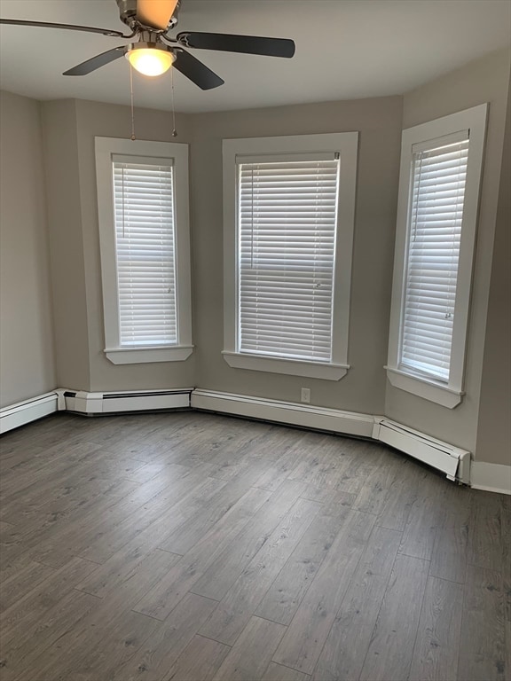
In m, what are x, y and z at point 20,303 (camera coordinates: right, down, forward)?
(-1.91, -0.30, 4.00)

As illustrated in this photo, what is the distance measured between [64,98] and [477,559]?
4243 millimetres

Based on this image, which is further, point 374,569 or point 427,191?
point 427,191

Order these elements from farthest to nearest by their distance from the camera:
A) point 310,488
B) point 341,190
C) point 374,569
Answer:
point 341,190 → point 310,488 → point 374,569

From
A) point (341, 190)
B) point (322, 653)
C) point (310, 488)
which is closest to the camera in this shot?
point (322, 653)

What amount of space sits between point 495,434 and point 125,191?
10.9ft

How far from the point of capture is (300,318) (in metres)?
4.03

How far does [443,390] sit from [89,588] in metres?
2.38

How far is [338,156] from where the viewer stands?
145 inches

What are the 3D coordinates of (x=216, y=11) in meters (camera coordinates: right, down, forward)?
(-0.19, -1.55, 2.31)

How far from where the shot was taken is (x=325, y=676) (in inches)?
69.3

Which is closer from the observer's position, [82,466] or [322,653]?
[322,653]

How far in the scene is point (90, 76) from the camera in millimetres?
3295

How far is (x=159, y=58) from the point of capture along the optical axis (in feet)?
6.72

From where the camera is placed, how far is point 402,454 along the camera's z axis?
3621 millimetres

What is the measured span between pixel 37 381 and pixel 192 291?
5.05 feet

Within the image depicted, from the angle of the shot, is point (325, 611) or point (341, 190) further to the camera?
point (341, 190)

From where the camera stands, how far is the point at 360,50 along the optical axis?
8.94 feet

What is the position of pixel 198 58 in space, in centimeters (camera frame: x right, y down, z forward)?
(-34, -167, 290)

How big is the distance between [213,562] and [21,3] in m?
2.77

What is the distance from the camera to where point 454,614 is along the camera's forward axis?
2.07 metres

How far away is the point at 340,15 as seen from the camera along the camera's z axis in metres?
2.32

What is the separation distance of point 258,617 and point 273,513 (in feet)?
2.62
